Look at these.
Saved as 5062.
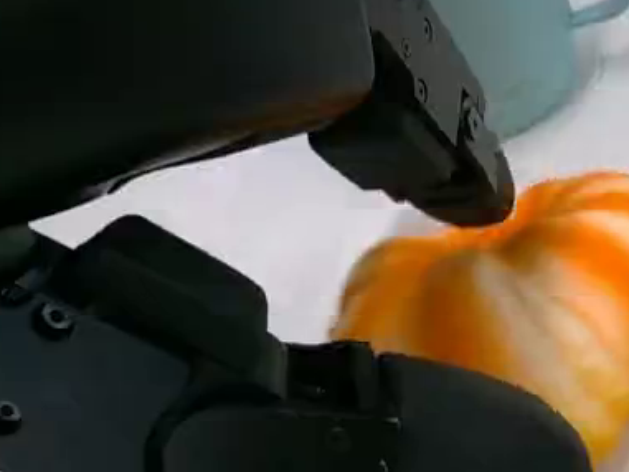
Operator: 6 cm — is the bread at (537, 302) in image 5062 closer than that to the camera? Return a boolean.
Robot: False
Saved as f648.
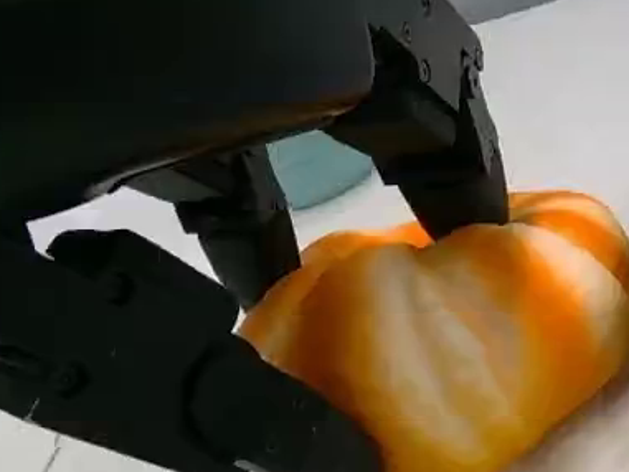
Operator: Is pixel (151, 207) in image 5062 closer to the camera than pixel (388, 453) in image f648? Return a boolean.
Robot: False
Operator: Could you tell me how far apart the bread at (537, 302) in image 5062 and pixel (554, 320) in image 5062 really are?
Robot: 0.5 cm
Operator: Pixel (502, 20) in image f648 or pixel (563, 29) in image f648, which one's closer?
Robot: Pixel (563, 29) in image f648
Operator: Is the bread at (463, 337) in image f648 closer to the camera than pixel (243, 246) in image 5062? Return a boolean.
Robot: True
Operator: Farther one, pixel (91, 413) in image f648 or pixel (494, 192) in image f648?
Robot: Pixel (494, 192) in image f648
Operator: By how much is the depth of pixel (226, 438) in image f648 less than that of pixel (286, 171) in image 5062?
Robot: 25.5 cm
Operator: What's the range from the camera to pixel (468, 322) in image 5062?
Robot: 14.0 cm
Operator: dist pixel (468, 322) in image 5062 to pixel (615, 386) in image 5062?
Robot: 3.5 cm
